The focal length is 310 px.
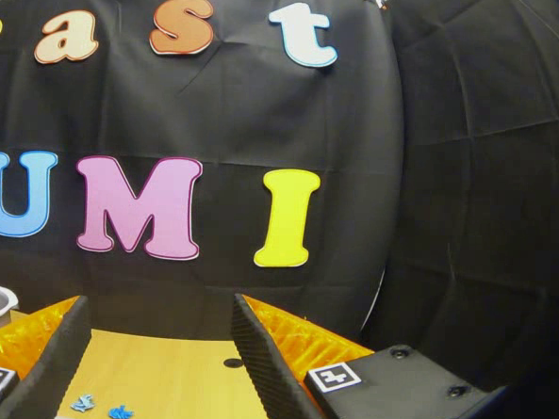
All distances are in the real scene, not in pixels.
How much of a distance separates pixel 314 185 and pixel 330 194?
66 millimetres

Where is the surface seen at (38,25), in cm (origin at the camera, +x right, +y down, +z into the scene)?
(-84.1, -80.8, 66.7)

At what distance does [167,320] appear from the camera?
82.7 centimetres

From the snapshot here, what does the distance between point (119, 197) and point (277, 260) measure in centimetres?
49.7

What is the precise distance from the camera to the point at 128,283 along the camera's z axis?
780 mm

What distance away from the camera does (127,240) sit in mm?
755

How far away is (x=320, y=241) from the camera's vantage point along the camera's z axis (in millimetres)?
927

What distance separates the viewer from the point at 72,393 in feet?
1.396

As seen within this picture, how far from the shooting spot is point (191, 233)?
2.654 ft

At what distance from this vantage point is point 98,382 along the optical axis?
1.637 ft

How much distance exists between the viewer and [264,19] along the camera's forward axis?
2.983 feet

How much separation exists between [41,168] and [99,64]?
43.4 centimetres

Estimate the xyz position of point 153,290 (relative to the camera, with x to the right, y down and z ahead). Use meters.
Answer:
(-0.346, 0.277, 0.800)

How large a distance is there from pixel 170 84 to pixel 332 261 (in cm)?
78.5
